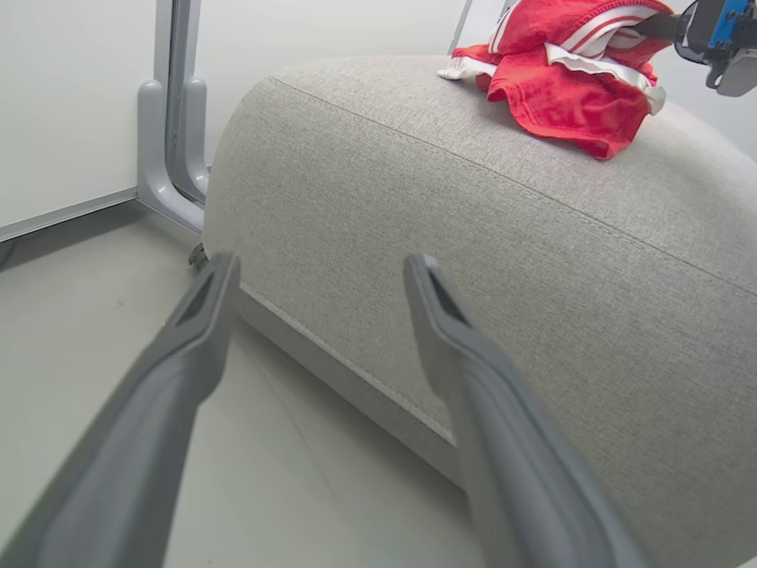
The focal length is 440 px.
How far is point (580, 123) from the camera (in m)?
0.358
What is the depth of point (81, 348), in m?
0.506
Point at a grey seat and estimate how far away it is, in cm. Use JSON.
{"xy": [663, 293], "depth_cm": 26.4}
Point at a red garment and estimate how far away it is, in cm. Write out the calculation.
Pixel: (578, 106)
Opposite edges: (510, 10), (659, 108)
Size in pixels = √((659 - 510)² + (108 - 10)²) = 178 px
True size ≈ 14.8 cm
Distance from the camera = focal length · true size / size in pixels = 440 · 14.8 / 178 = 36.6 cm
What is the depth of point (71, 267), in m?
0.609
